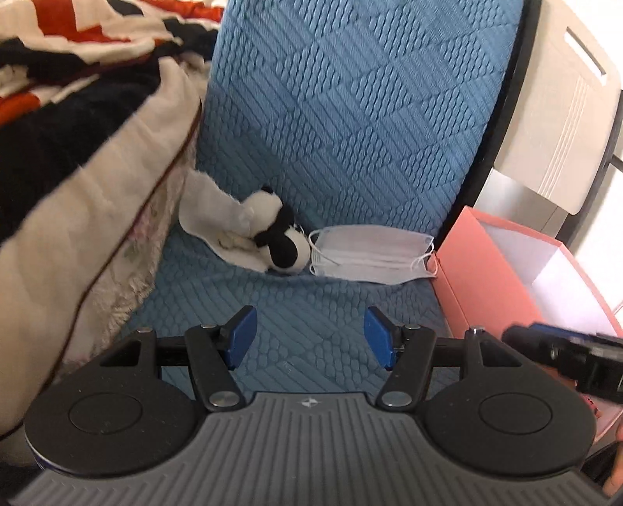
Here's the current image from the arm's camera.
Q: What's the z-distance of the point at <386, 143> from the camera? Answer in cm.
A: Around 32.6 centimeters.
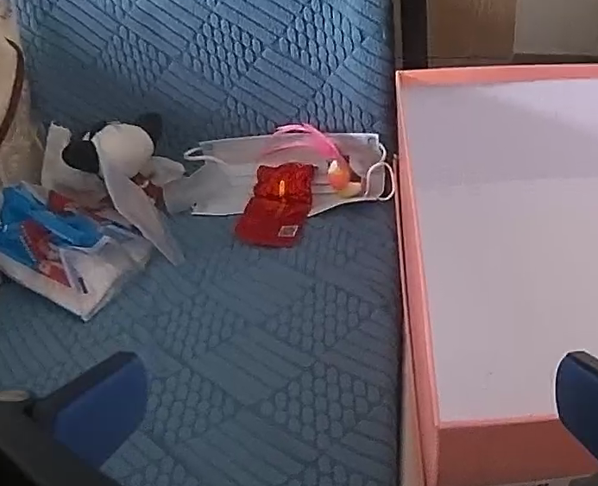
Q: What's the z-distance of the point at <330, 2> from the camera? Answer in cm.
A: Around 49.5 centimeters.
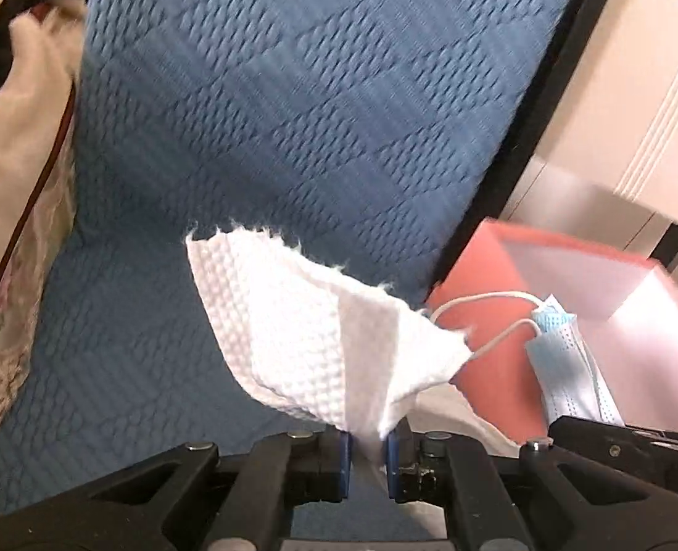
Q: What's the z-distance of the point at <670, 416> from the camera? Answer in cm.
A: Around 43.5 centimeters.
